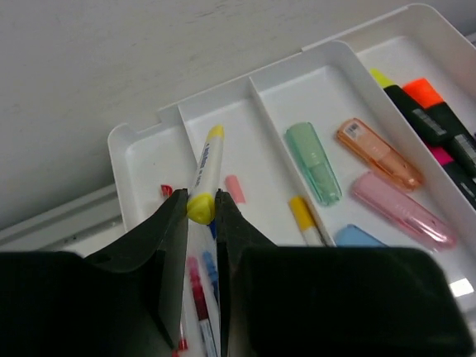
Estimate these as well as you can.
The red cap located at column 420, row 88 from the white tray located at column 322, row 86, distance? -> 9.1 cm
Length of the red cap located at column 420, row 88 (longest side)? -> 3.1 cm
